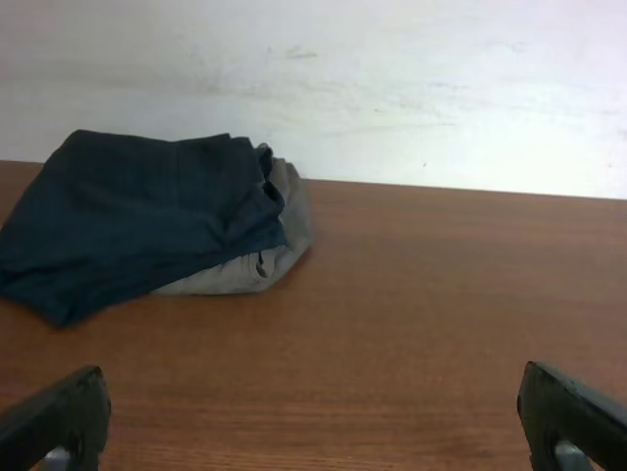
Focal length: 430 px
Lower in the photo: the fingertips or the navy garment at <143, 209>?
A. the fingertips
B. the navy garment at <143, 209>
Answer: A
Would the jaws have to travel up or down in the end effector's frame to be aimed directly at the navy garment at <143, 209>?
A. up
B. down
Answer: B
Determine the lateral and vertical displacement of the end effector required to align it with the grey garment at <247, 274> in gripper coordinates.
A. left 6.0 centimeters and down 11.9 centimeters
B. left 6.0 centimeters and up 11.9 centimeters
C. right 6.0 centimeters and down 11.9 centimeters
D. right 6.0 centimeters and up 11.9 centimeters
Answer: A
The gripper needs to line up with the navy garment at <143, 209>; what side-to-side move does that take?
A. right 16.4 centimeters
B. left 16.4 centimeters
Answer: B
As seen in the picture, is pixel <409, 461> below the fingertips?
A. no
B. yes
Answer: B
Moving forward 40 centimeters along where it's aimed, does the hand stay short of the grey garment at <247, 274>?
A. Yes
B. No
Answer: B
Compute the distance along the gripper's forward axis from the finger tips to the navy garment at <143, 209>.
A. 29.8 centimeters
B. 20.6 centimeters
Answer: A
